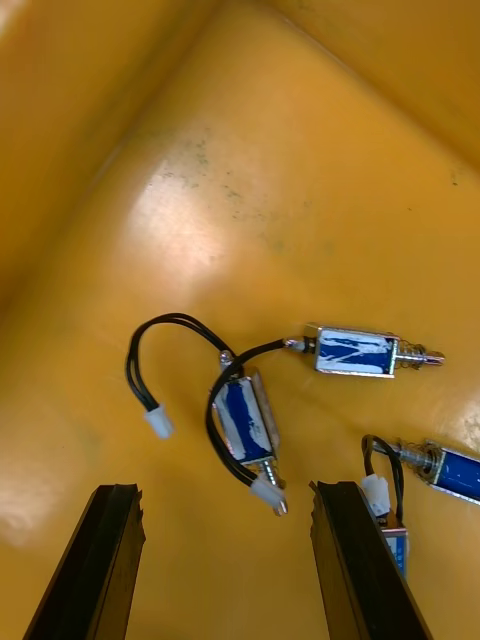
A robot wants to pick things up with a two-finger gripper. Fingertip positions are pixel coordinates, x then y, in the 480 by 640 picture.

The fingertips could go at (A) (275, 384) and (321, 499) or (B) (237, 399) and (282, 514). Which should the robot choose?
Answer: B

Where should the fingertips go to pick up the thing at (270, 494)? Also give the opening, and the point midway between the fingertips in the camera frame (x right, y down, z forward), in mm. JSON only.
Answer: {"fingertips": [[221, 423], [296, 491]], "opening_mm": 37, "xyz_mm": [10, 53, 140]}

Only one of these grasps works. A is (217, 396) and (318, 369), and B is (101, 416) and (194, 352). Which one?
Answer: B

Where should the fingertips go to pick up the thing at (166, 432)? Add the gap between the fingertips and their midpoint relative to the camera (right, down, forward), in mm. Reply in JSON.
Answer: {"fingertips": [[107, 397], [187, 364]], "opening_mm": 31, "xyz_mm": [-30, 25, 141]}

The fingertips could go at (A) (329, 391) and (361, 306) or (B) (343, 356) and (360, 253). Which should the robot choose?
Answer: A

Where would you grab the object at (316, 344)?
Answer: [[356, 402], [370, 300]]

